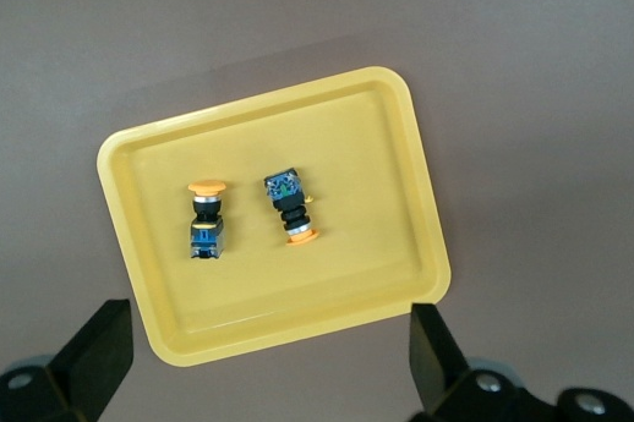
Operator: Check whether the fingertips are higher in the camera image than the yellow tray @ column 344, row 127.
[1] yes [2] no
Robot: [2]
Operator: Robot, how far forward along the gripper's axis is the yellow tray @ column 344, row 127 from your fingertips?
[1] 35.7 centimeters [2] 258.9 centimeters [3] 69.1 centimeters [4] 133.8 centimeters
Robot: [1]
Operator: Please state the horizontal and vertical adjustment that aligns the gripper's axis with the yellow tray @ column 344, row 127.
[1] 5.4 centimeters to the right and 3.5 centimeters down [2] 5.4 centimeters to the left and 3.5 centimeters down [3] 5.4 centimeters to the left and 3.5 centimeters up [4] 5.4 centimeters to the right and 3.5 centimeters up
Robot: [4]
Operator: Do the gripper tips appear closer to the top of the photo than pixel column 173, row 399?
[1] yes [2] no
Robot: [1]
